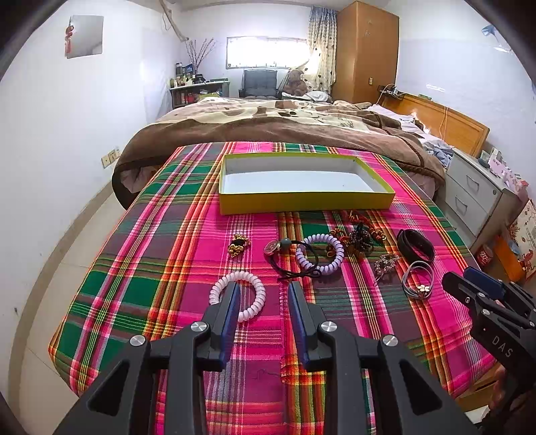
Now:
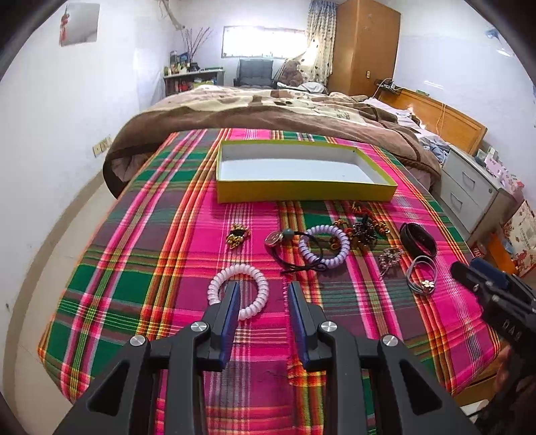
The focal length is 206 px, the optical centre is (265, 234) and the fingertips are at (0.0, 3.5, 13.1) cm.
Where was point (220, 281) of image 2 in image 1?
[220, 287]
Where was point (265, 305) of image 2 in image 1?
[261, 308]
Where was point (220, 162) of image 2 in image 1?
[224, 176]
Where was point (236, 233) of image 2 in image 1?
[236, 243]
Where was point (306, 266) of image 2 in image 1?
[301, 273]
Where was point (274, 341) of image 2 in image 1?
[269, 342]
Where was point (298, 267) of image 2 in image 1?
[294, 274]
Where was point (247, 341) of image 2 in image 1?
[244, 342]
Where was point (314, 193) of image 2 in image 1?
[313, 203]
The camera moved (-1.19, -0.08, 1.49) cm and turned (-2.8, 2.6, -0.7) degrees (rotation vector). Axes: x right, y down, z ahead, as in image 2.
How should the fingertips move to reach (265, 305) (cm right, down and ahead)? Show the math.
In image 1: (261, 308)
Lens distortion: small
Without the rotation = (261, 308) rotated by (2.8, -2.6, 0.7) degrees = (251, 297)
Shift in x = 251 - 265 = -14 px
Pixels from centre = 251 - 265 = -14 px
Depth = (focal length × move right - pixels from centre × move ahead) / shift = (206 × (-1.19) - (-14) × 1.49) / (-14) = (-245.14 - (-20.86)) / (-14) = -224.28 / (-14) = 16.0 cm
Right of the camera ≈ 0.0 cm
Down from the camera ≈ 5.8 cm
From the fingertips = (right, down, depth) - fingertips = (0.0, 5.8, 16.0) - (0.0, 3.5, 13.1) = (0.0, 2.3, 2.9) cm
Is that point where the fingertips would close? no
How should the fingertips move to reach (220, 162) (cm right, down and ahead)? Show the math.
In image 1: (224, 176)
Lens distortion: small
Without the rotation = (224, 176) rotated by (2.8, -2.6, 0.7) degrees = (214, 164)
Shift in x = 214 - 220 = -6 px, too small to triangulate
Estimated depth ≈ 31.0 cm
Right of the camera ≈ -7.1 cm
Down from the camera ≈ -11.4 cm
From the fingertips = (right, down, depth) - fingertips = (-7.1, -11.4, 31.0) - (0.0, 3.5, 13.1) = (-7.1, -14.9, 17.9) cm
Is that point where the fingertips would close? no
